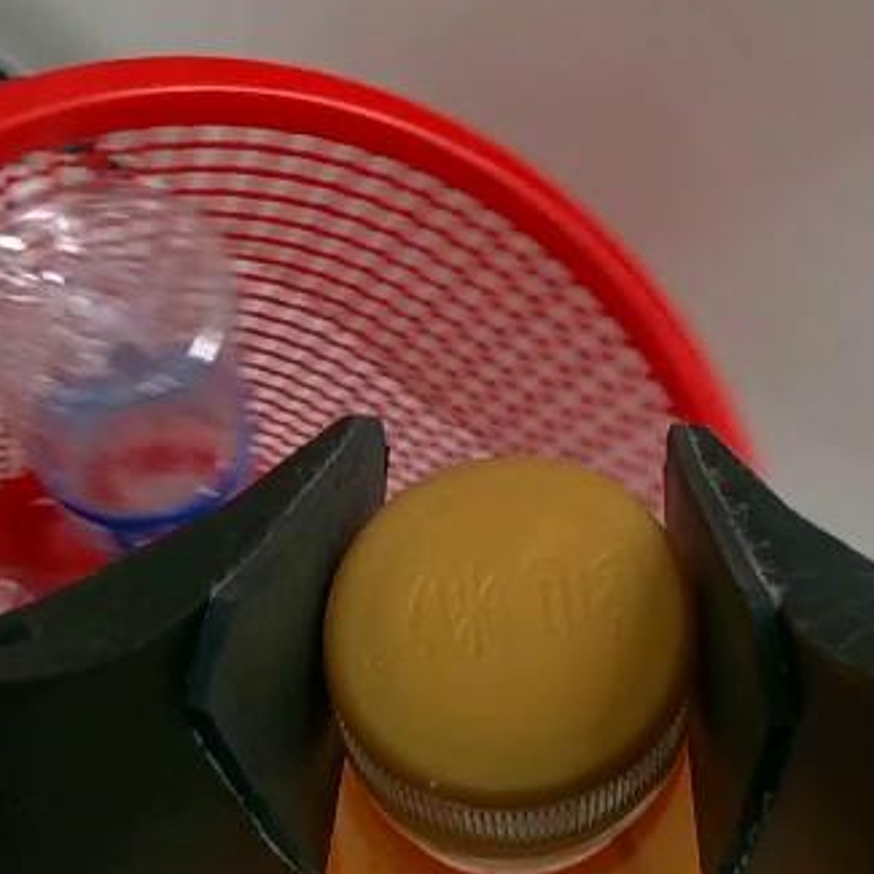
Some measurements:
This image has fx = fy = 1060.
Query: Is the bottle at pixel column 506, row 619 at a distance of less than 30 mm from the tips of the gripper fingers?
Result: no
